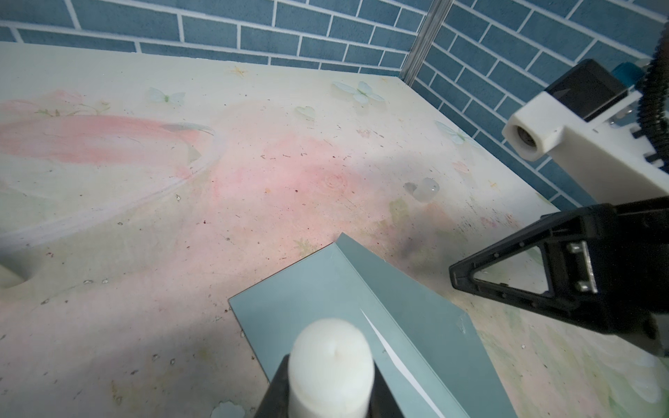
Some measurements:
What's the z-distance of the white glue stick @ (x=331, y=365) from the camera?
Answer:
6.9 cm
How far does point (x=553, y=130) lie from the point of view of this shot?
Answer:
14.9 cm
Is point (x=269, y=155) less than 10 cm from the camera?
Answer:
no
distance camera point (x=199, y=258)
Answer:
19.4 cm
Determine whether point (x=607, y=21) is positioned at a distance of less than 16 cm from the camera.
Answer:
no
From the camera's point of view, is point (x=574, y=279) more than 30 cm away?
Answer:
no
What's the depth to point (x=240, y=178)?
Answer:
25.9 cm
